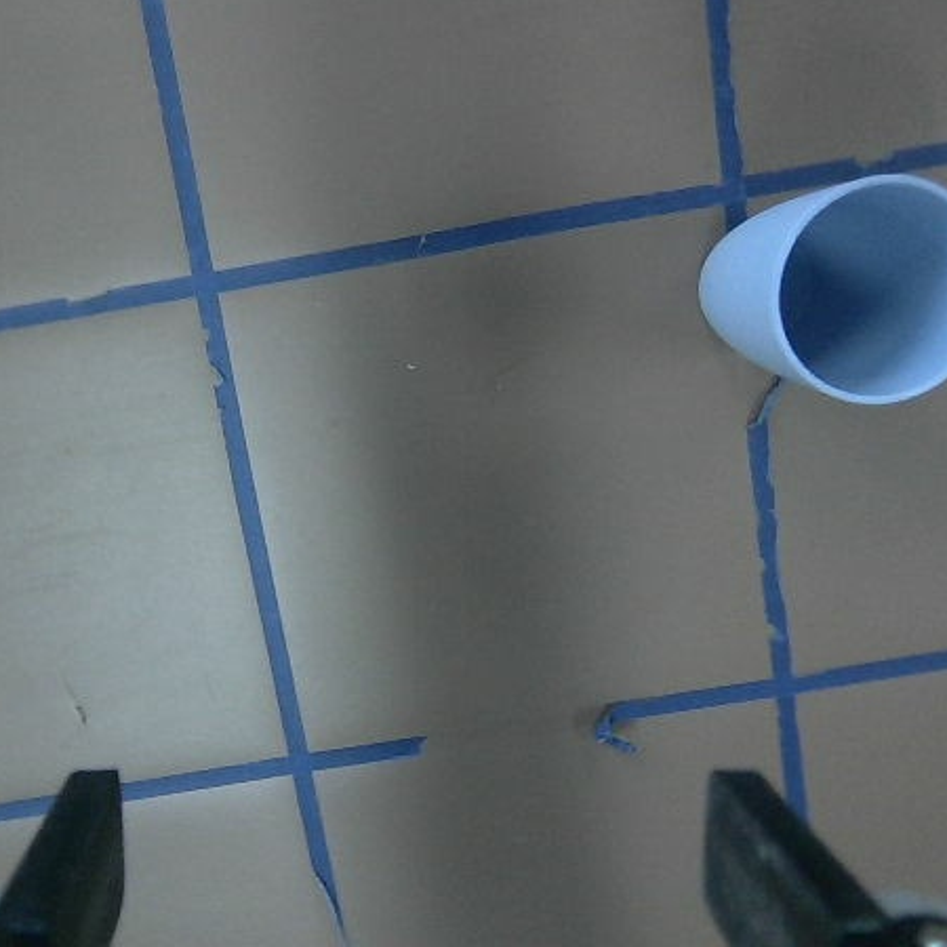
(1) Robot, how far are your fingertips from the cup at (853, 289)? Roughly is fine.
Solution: 37 cm
